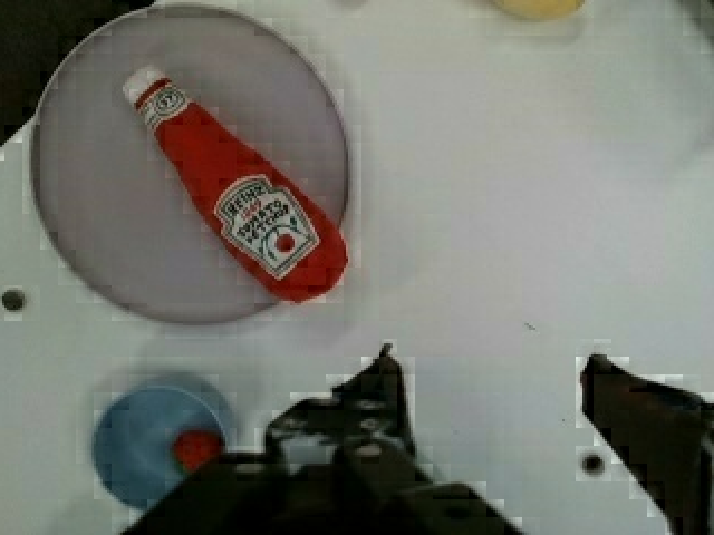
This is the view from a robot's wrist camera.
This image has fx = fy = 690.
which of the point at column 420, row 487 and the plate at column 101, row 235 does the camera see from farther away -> plate at column 101, row 235
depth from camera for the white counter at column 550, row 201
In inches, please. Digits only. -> 22.0
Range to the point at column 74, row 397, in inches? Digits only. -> 21.4
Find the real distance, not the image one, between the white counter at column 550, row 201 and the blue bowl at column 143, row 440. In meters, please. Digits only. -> 0.374
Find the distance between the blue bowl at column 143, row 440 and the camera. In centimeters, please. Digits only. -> 53.8
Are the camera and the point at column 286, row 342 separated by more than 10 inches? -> yes
